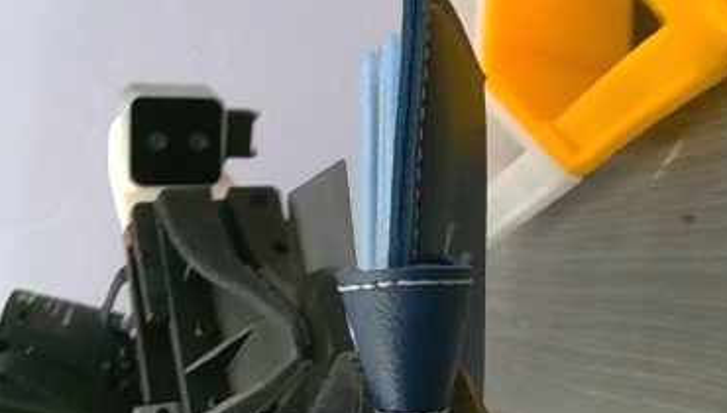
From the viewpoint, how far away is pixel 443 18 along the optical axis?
13.6 centimetres

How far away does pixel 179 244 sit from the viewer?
0.333 metres

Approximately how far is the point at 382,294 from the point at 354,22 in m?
0.764

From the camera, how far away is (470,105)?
0.150m

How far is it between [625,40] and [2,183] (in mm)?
583

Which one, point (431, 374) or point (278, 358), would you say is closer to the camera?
point (431, 374)

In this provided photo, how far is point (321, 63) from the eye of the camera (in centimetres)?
84.9

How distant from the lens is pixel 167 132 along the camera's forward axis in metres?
0.378

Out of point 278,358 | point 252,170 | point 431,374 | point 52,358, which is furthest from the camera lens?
point 252,170

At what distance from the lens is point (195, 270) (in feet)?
1.060

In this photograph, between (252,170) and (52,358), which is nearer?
(52,358)

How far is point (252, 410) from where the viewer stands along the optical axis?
0.974 ft

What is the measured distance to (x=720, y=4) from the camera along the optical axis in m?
0.285

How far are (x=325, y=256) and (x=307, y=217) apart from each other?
0.027 metres

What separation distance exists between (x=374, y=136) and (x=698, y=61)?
21.3 centimetres

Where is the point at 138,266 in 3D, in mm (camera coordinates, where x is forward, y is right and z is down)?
(351, -90, 25)

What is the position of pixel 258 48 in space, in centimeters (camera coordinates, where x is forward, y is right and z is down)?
(83.7, -9.8, -14.9)

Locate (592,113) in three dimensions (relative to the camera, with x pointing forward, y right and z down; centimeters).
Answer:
(36.9, 10.0, -4.0)

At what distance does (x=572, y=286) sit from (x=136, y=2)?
53.9 centimetres

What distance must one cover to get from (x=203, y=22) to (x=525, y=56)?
1.594ft

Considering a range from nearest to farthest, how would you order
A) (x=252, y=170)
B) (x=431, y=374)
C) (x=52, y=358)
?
(x=431, y=374)
(x=52, y=358)
(x=252, y=170)

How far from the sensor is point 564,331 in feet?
1.471
